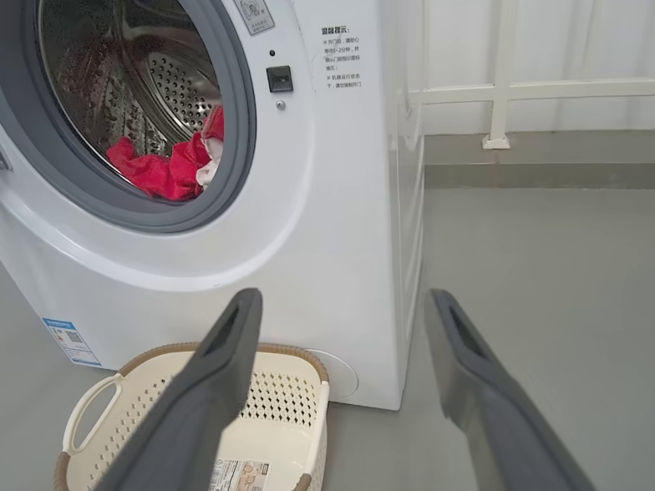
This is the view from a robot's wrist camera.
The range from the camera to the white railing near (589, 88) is nine hundred seventy-two millimetres.
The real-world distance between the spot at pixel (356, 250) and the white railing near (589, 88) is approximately nine hundred ten millimetres.
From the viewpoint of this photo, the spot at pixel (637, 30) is nine hundred seventeen millimetres away.
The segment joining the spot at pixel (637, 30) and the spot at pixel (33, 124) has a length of one thousand two hundred one millimetres.
